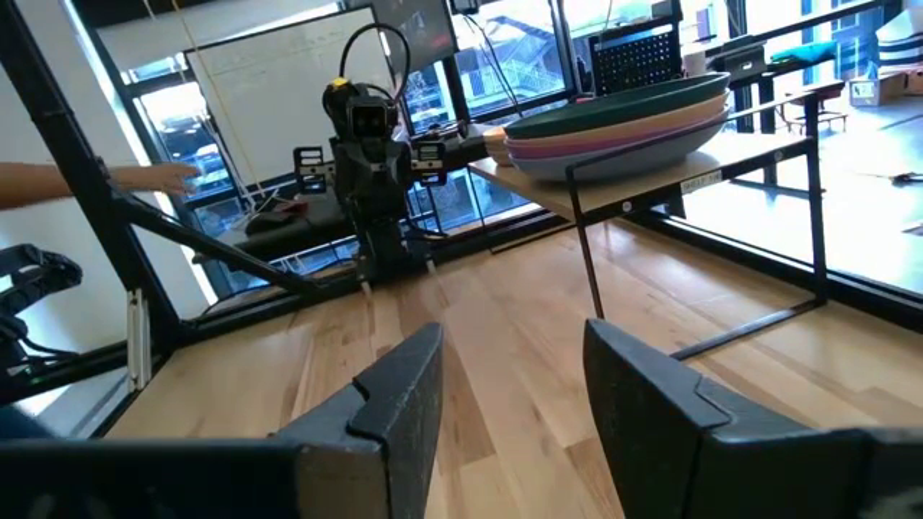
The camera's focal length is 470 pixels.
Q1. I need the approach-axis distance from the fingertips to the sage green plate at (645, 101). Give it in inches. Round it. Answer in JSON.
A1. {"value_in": 10}

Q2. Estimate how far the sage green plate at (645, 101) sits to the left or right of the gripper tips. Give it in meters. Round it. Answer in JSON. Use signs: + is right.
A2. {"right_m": 0.11}

